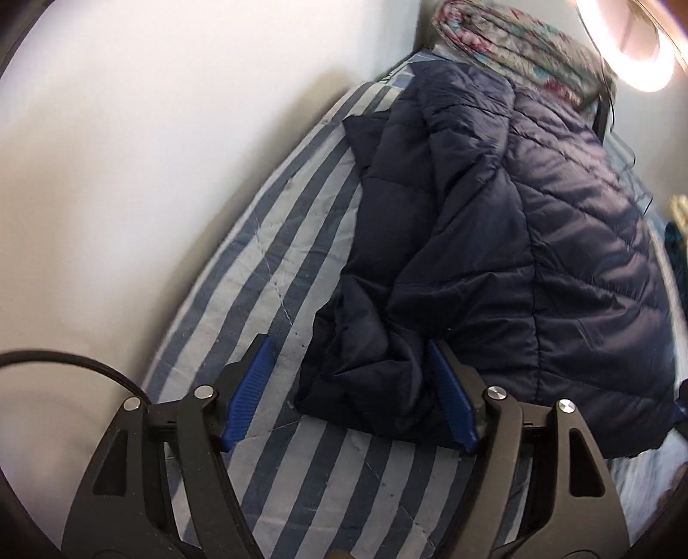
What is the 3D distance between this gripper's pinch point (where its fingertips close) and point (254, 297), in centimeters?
5.4

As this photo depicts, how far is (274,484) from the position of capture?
0.087 m

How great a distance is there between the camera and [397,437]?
0.325ft

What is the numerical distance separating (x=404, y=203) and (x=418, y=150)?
5.1cm

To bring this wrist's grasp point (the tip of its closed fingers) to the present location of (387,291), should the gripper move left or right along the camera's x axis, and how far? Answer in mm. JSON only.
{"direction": "right", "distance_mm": 22}

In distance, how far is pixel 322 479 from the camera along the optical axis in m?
0.091

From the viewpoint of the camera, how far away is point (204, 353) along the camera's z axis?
12.3 cm

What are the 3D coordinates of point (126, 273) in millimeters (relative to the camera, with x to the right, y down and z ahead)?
(-143, 1, 131)

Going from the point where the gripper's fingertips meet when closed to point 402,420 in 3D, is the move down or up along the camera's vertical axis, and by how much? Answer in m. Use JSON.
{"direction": "down", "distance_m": 0.028}

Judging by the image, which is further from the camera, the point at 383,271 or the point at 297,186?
the point at 297,186

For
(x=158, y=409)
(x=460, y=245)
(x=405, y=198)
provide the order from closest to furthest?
(x=158, y=409), (x=460, y=245), (x=405, y=198)

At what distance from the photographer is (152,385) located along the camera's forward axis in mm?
112

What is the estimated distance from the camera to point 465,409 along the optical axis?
66 millimetres

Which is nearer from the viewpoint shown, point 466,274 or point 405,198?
point 466,274

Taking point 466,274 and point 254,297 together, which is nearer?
point 466,274

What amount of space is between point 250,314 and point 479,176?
0.492 feet

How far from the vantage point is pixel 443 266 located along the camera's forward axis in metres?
0.121

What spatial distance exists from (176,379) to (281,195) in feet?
0.454

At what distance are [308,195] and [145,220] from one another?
0.115 m

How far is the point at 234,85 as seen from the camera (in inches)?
6.10

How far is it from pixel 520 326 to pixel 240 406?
0.125 meters

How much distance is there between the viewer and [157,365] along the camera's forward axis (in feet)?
0.388

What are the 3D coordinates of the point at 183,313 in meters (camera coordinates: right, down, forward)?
(-0.095, 0.024, 0.136)

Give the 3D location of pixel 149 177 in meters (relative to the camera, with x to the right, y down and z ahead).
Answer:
(-0.121, -0.060, 0.126)

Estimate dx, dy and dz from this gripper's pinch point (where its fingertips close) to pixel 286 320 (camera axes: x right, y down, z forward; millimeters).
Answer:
(-29, -10, 3)

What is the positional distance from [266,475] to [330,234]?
0.454 feet

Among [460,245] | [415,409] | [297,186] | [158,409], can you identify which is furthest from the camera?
[297,186]
